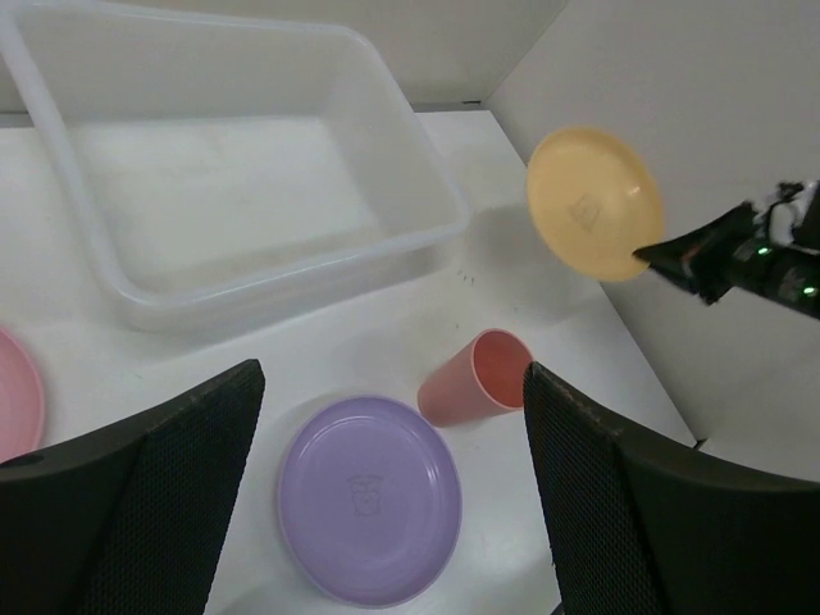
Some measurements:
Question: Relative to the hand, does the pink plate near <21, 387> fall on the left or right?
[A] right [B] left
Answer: B

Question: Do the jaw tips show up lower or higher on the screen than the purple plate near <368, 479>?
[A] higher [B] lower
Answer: A

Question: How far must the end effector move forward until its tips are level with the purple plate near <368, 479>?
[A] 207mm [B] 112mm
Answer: B

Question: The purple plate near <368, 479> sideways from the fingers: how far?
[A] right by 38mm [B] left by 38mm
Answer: B

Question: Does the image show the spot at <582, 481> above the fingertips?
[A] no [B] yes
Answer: A

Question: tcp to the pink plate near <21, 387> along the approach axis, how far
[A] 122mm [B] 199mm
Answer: A

